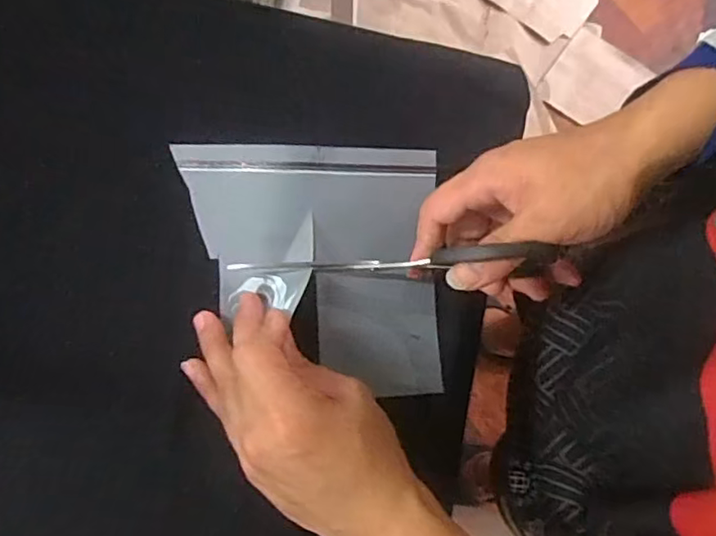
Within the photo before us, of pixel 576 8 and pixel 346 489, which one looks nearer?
pixel 346 489

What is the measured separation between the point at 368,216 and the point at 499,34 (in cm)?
121.7

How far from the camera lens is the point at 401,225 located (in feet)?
1.214

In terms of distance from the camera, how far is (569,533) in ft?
1.324

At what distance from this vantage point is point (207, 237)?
37.9 centimetres

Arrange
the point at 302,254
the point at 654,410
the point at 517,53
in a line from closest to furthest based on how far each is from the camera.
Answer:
1. the point at 654,410
2. the point at 302,254
3. the point at 517,53

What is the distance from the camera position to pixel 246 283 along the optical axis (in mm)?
372

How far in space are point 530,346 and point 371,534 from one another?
260 millimetres

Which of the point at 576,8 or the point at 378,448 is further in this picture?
the point at 576,8

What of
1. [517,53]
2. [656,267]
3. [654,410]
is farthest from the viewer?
[517,53]

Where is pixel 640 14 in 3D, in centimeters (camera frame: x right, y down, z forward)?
(69.5, -62.6, 149.2)

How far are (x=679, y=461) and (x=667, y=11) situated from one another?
61.39 inches

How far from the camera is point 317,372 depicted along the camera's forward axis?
33.3 centimetres

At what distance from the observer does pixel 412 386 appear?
372 millimetres

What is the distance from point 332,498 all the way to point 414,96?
10.64 inches

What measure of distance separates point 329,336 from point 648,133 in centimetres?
20.6

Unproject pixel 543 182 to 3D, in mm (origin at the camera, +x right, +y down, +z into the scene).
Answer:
(93, -43, 305)

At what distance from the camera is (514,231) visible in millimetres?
301

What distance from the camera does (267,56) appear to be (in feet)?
1.372

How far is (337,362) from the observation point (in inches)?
14.45

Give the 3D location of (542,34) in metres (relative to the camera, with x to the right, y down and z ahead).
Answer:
(0.437, -0.555, 1.440)

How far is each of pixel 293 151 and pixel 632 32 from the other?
1417mm

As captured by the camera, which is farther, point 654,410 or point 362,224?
point 362,224
